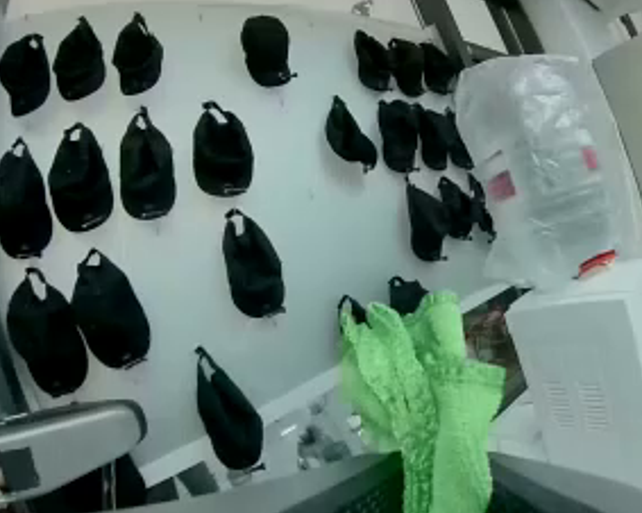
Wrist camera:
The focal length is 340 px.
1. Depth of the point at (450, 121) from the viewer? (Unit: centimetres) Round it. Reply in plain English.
From the viewpoint of this photo, the point at (450, 121) is 121 cm away.
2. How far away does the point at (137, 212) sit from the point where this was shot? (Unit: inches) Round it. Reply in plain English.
The depth of the point at (137, 212) is 33 in.
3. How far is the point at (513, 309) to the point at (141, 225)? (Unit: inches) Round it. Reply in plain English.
As the crow flies, the point at (513, 309) to the point at (141, 225) is 35 in.
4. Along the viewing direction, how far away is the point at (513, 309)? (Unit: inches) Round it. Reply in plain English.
The point at (513, 309) appears at a camera distance of 25 in.
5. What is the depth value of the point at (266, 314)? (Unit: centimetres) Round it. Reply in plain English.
The point at (266, 314) sits 89 cm from the camera.
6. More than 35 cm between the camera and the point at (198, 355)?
yes
